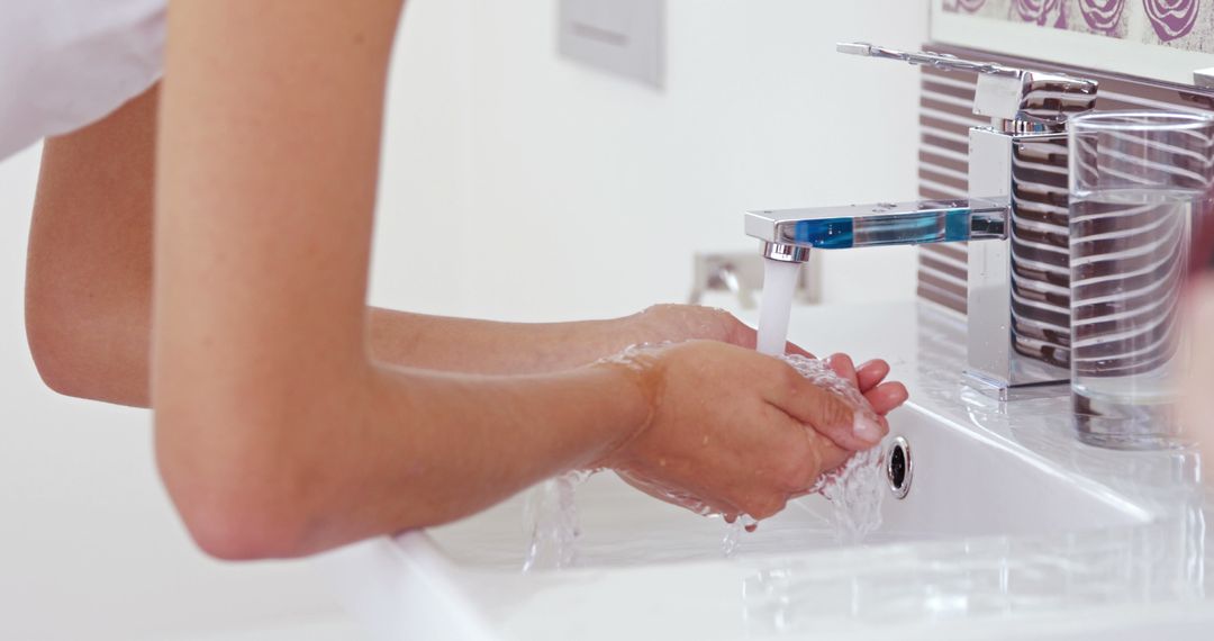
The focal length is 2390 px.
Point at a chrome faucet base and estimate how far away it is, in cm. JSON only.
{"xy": [984, 223], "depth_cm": 114.2}
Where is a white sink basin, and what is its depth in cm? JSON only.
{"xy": [931, 508], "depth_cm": 114.9}
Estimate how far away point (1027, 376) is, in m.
1.160
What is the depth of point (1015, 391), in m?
1.161
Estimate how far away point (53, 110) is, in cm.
107.5
